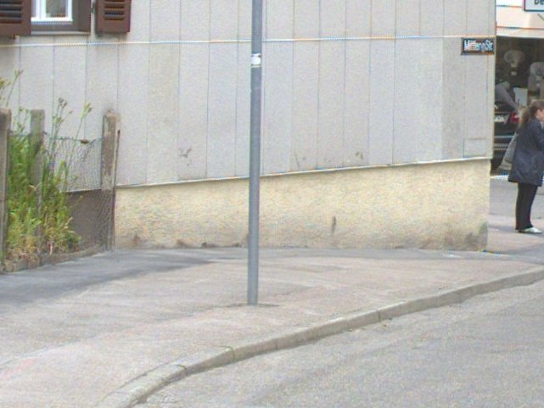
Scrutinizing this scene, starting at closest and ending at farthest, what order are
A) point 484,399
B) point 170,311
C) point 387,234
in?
point 484,399 < point 170,311 < point 387,234

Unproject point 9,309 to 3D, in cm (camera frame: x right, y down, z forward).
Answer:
(-174, 69, 1944)

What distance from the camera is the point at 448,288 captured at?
24426 millimetres

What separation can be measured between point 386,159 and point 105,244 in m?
4.60

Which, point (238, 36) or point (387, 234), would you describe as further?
point (387, 234)

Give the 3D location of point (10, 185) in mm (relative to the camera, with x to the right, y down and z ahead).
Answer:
(-1987, -145, 22277)

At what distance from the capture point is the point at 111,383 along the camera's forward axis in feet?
52.3

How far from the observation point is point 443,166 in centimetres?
2917

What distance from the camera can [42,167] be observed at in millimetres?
22673

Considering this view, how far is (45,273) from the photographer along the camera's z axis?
2275 centimetres

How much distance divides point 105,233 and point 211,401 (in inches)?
372

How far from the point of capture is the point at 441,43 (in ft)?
95.7

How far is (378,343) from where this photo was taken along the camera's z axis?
2006cm

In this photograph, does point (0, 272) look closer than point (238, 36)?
Yes

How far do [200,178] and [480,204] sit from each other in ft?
15.0

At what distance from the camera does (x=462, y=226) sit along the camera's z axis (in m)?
29.6

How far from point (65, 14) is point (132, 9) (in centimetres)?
65

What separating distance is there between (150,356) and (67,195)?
6140 millimetres

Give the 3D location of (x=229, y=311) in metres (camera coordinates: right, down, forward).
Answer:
(-0.30, 0.77, 20.84)

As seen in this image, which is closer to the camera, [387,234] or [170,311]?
[170,311]

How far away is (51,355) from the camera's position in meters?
17.1

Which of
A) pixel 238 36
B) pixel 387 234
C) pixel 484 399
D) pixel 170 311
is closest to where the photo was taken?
pixel 484 399

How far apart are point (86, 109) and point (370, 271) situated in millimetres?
2961
